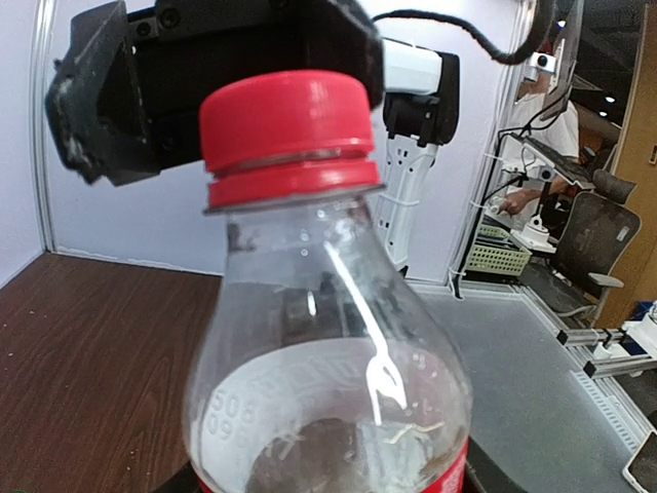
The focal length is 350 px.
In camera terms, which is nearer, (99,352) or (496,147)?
(99,352)

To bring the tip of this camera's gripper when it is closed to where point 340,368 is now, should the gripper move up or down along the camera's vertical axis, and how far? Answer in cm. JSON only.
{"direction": "up", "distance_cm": 3.7}

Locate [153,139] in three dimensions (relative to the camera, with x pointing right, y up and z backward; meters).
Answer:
(-0.070, 0.045, -0.114)

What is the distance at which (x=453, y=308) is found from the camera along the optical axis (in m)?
0.729

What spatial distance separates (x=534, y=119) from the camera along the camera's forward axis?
0.600m

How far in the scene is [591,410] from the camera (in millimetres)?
467

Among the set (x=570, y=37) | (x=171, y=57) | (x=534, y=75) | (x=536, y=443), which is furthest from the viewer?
(x=534, y=75)

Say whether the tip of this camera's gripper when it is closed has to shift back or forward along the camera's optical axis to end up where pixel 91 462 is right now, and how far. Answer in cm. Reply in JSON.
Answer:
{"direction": "forward", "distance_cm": 18.0}

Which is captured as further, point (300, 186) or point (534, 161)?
point (534, 161)

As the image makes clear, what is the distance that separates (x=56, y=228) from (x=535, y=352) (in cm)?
113.1

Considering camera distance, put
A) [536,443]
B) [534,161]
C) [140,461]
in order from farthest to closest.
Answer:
[534,161], [536,443], [140,461]

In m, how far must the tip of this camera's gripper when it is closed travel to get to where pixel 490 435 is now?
0.438

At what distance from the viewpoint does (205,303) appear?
59.7 cm

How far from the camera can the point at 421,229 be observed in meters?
0.753

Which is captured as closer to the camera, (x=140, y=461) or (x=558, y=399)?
(x=140, y=461)

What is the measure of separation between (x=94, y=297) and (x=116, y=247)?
194mm

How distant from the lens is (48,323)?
0.438 m

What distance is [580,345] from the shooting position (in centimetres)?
65.3

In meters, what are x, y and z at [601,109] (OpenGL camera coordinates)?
(3.457, 1.939, -3.325)

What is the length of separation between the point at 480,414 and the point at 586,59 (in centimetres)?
481.3

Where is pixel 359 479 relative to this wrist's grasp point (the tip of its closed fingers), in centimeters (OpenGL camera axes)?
(0.2, 2.1, 5.1)

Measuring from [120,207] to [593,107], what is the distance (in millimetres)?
4989

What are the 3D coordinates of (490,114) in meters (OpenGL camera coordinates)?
(0.327, 0.306, -0.647)

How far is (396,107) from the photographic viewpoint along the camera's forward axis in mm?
429

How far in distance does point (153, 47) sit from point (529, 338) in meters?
0.787

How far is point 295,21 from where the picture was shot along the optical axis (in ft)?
0.351

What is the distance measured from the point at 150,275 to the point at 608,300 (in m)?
2.339
